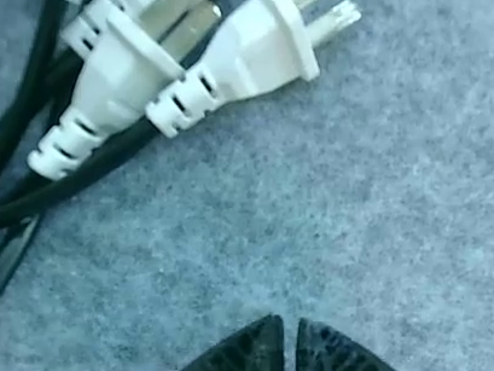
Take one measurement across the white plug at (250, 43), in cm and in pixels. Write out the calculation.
Real size ≈ 1.9 cm
Endpoints: (225, 21), (293, 80)
Size in the image = √((293 - 225)² + (80 - 21)²) = 90 px
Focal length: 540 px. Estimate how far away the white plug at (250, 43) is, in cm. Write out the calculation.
Depth = focal length · real size / size in the image = 540 · 1.9 / 90 = 11.4 cm
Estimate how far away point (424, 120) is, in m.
0.130
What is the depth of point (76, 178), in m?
0.118
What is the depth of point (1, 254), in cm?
12.4
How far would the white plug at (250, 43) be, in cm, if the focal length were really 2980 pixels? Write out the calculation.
Depth = focal length · real size / size in the image = 2980 · 1.9 / 90 = 62.9 cm
